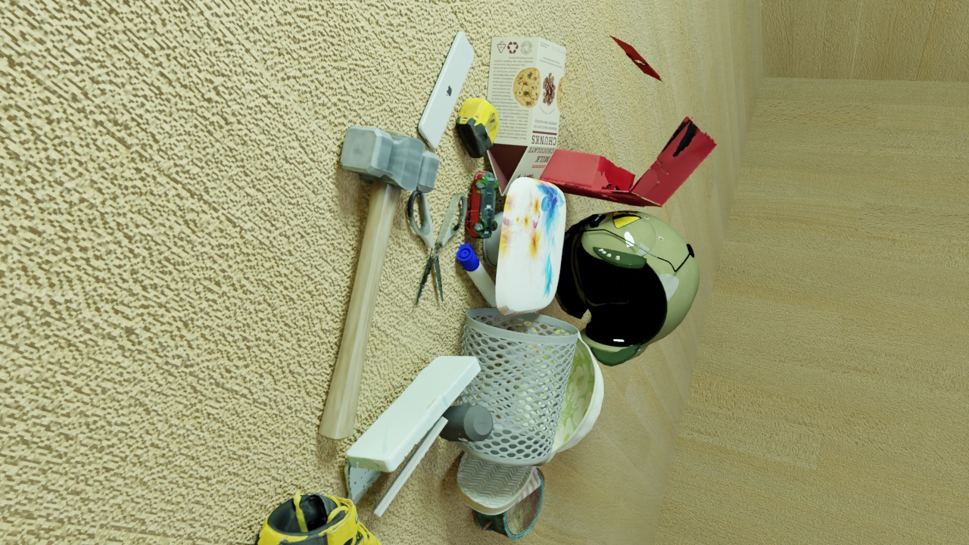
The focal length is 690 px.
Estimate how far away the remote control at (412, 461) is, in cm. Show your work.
Edge pixels: (445, 417), (375, 515)
Actual size across the view ≈ 14.5 cm
Apparent size = √((445 - 375)² + (515 - 417)²) = 120 px
Distance from the camera = focal length × actual size / apparent size = 690 × 14.5 / 120 = 83.4 cm
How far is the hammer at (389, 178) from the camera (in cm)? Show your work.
Edge pixels: (373, 128), (348, 437)
Actual size across the view ≈ 32.3 cm
Apparent size = √((373 - 348)² + (437 - 128)²) = 310 px
Distance from the camera = focal length × actual size / apparent size = 690 × 32.3 / 310 = 71.9 cm
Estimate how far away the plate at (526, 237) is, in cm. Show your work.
Edge pixels: (536, 178), (523, 313)
Actual size across the view ≈ 18.8 cm
Apparent size = √((536 - 523)² + (313 - 178)²) = 136 px
Distance from the camera = focal length × actual size / apparent size = 690 × 18.8 / 136 = 95.4 cm
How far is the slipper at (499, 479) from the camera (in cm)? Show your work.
Edge pixels: (456, 483), (541, 483)
Actual size across the view ≈ 13.1 cm
Apparent size = 541 - 456 = 85 px
Distance from the camera = focal length × actual size / apparent size = 690 × 13.1 / 85 = 106.3 cm
